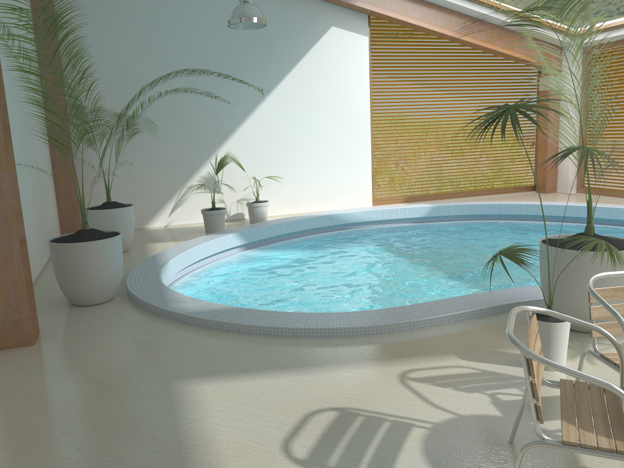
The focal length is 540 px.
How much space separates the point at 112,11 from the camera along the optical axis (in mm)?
8770

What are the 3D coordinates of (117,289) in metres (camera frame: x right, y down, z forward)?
(-1.92, 0.55, 5.35)

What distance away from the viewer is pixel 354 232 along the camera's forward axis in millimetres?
9689

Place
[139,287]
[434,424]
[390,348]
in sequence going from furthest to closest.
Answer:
[139,287], [390,348], [434,424]

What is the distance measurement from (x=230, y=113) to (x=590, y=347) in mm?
7416

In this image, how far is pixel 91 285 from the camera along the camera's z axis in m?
5.05

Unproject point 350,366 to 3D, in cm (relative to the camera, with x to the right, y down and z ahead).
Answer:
(25, 88, 360)

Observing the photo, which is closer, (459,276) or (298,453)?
(298,453)

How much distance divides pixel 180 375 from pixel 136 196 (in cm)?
636

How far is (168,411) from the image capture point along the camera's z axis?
311 cm

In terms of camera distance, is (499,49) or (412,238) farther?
(499,49)

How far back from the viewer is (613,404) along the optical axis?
229 cm

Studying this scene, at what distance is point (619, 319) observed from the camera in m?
2.55

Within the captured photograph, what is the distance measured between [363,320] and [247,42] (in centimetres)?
686

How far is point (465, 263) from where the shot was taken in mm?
7172

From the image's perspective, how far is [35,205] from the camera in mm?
6702

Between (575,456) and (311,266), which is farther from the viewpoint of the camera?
(311,266)

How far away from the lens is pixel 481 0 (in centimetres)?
1002

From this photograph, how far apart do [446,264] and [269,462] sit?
502cm

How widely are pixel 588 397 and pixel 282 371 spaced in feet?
6.12

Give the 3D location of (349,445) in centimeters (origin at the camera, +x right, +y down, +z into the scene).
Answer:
(19, 106, 270)

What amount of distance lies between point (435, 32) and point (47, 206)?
7.57m

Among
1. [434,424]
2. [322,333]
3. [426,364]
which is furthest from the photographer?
[322,333]
